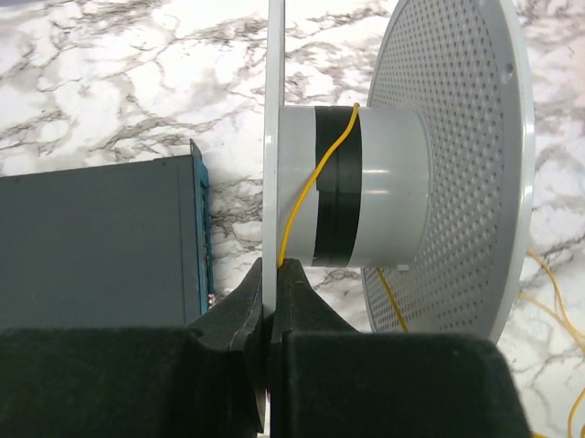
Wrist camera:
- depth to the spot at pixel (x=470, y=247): 4.4 in
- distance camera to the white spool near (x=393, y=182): 5.7 in
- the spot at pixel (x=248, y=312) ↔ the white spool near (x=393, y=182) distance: 3.3 in
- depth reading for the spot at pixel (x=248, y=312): 3.5 in
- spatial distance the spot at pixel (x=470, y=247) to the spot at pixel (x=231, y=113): 14.5 in
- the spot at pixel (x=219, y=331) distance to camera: 3.0 in
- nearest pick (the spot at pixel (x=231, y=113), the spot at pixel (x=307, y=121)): The spot at pixel (x=307, y=121)
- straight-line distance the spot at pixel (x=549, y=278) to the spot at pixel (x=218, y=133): 15.8 in
